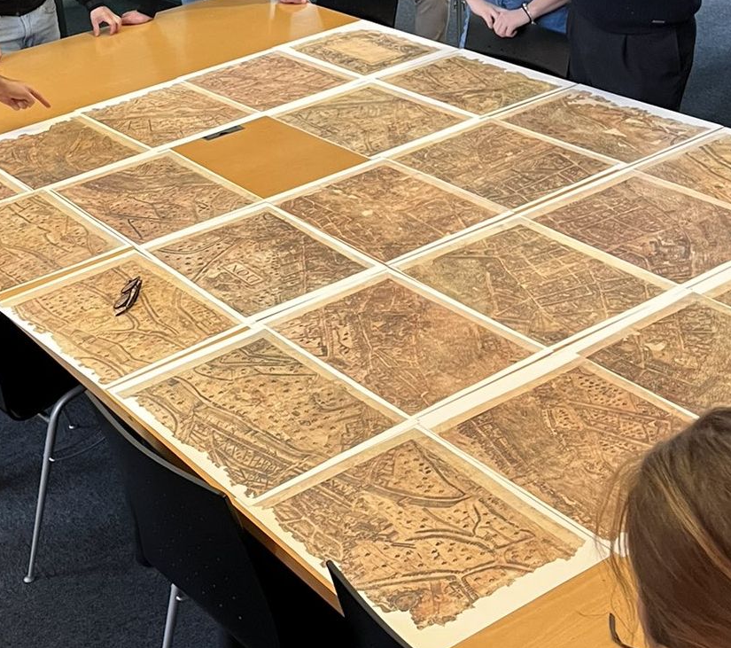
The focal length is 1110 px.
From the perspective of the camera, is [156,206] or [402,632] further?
[156,206]

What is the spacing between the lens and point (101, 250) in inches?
93.4

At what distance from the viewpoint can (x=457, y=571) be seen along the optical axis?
1.51m

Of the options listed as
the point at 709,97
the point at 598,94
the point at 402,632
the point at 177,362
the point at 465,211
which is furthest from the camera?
the point at 709,97

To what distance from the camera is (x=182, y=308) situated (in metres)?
2.14

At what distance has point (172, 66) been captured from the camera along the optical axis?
3.42 meters

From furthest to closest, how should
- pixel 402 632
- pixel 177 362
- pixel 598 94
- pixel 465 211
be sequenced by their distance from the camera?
pixel 598 94, pixel 465 211, pixel 177 362, pixel 402 632

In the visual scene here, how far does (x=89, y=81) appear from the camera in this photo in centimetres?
333

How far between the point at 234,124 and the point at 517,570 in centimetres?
177

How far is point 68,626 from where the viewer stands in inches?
97.2

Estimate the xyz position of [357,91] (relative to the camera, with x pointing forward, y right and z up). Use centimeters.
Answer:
(312, -2, 64)

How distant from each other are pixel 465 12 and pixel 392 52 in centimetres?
235

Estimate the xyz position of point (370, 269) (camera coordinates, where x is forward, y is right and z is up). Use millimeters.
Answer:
(2259, 10, 111)

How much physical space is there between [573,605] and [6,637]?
1.49 m

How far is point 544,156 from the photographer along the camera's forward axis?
268 centimetres

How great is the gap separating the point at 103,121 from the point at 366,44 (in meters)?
0.90

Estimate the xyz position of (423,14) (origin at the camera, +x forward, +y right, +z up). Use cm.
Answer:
(470, 24, 129)

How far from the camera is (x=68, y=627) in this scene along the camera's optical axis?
2.47 m

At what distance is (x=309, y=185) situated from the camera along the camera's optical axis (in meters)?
2.62

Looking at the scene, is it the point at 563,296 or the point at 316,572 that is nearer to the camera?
the point at 316,572

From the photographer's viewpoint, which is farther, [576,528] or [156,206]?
[156,206]

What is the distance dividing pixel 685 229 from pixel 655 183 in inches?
8.7

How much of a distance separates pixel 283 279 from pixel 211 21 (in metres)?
1.88
